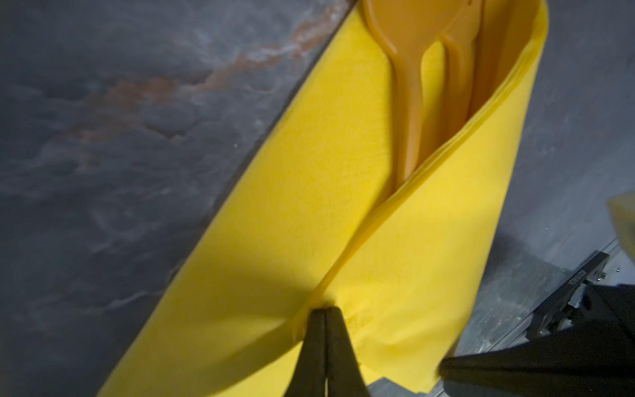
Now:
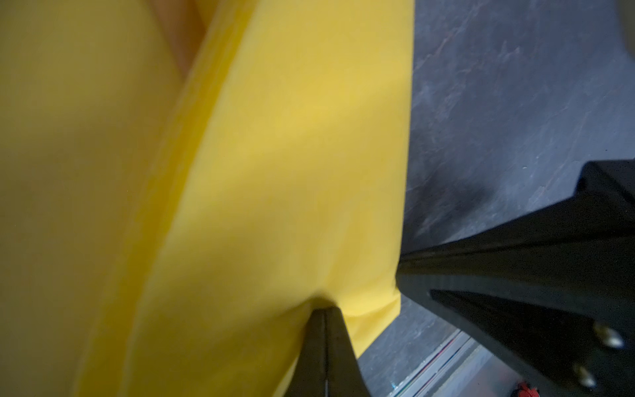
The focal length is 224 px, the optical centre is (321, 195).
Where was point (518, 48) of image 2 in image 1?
[553, 147]
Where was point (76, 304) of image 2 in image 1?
[299, 305]
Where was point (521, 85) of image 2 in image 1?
[552, 171]
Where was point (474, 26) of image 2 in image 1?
[527, 138]
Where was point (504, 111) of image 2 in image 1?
[538, 189]
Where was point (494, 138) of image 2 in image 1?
[528, 207]
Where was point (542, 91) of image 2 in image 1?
[566, 173]
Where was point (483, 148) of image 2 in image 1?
[520, 215]
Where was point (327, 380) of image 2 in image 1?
on the gripper
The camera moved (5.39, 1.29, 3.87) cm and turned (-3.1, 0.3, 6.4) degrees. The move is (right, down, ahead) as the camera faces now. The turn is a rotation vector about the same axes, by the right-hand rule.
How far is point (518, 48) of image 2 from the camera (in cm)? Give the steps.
Match in image 1: (553, 147)
Lens distortion: small, but non-square pixels can throw off triangulation
Estimated depth ≈ 11.1 cm
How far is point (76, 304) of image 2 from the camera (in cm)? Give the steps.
Match in image 1: (299, 305)
Lens distortion: small, but non-square pixels can throw off triangulation
Estimated depth ≈ 5.3 cm
